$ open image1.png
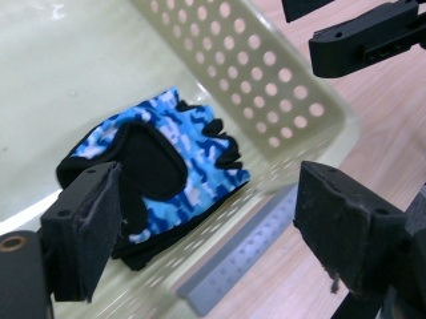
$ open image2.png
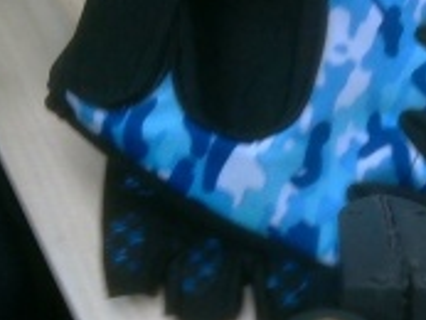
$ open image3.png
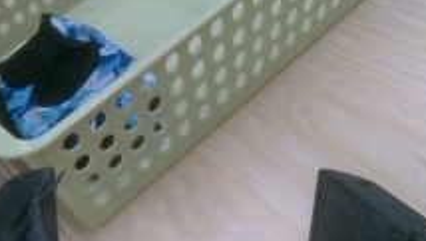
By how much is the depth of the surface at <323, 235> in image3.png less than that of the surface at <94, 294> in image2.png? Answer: 6.7 centimetres
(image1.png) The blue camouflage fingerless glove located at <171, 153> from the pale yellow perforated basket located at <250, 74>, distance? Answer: 8.1 centimetres
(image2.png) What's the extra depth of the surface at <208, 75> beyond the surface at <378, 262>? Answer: 6.5 centimetres
